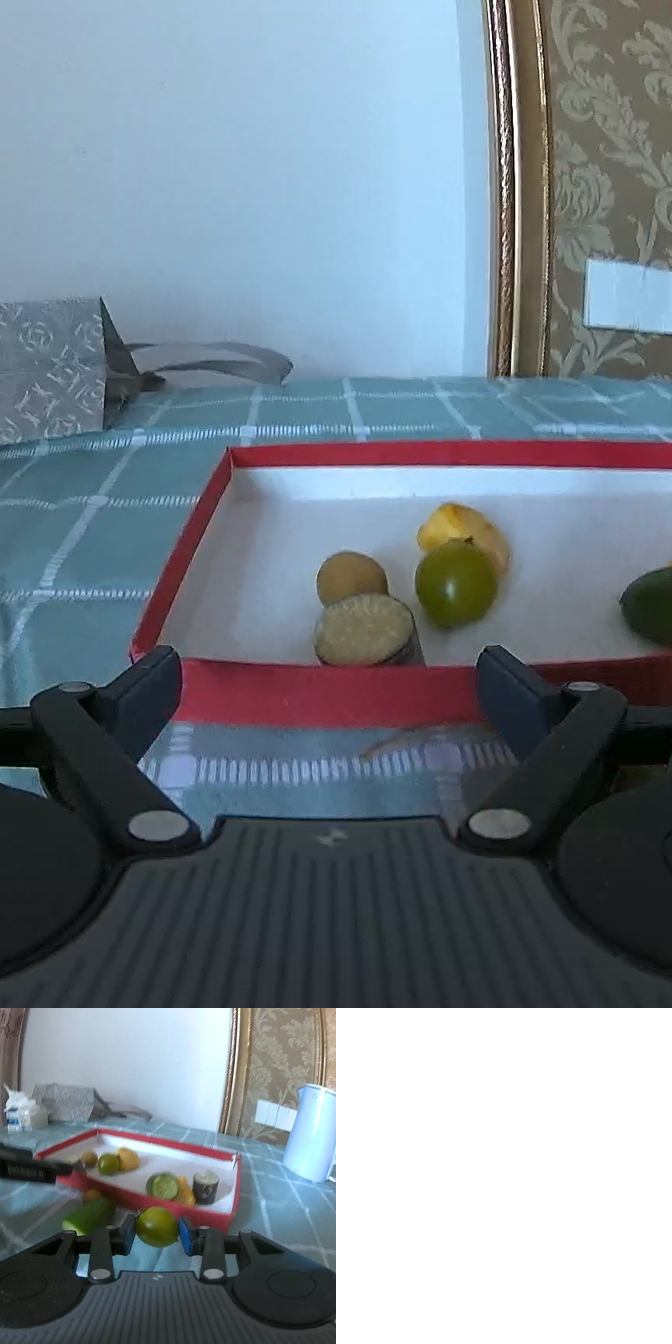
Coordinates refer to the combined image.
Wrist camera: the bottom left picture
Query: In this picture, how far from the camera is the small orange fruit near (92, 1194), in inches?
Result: 8.7
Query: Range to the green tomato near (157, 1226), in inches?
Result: 5.2
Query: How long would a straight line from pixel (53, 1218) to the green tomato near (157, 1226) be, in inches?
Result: 5.9
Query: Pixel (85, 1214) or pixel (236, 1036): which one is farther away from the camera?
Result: pixel (236, 1036)
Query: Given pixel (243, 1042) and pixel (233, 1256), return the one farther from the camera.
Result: pixel (243, 1042)
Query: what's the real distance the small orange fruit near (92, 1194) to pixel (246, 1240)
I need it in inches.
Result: 7.5
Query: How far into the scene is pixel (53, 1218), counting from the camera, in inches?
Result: 7.9
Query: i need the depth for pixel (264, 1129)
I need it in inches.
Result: 26.3
